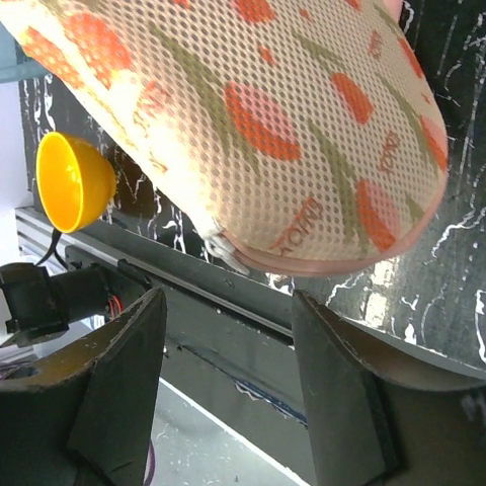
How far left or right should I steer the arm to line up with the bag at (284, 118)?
About 1.8cm to the right.
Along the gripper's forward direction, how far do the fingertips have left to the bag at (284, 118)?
Looks like 2.3cm.
